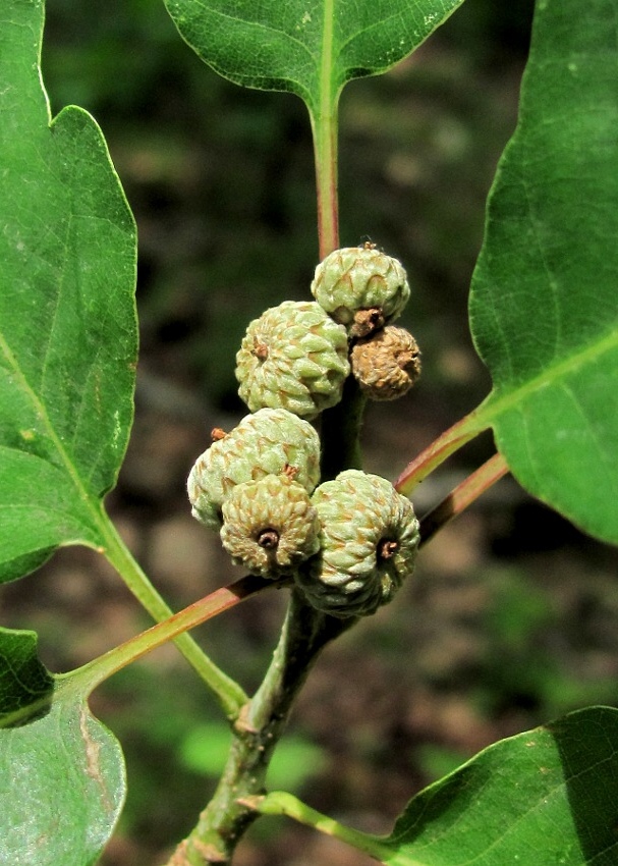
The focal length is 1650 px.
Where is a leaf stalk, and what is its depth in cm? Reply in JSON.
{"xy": [165, 613], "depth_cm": 12.4}
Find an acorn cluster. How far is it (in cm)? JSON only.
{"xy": [285, 442], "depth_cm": 10.9}
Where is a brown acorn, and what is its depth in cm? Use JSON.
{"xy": [386, 363], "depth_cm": 11.2}
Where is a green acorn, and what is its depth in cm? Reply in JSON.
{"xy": [359, 545], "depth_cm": 10.7}
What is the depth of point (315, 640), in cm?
11.8
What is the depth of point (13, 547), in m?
0.119
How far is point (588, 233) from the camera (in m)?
0.107
